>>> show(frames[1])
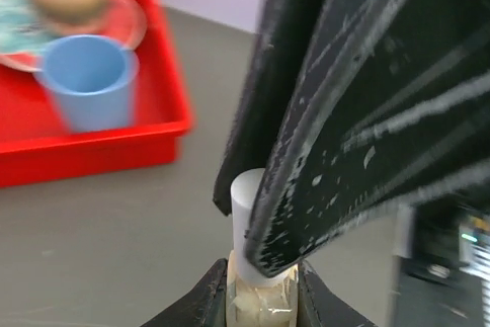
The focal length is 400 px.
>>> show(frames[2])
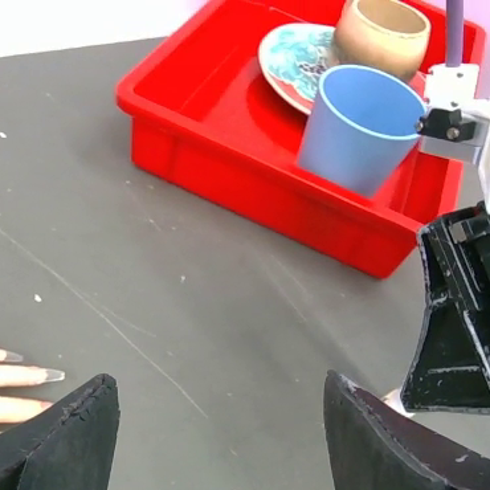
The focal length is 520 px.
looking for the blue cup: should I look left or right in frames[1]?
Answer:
Left
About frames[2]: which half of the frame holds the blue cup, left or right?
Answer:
Right
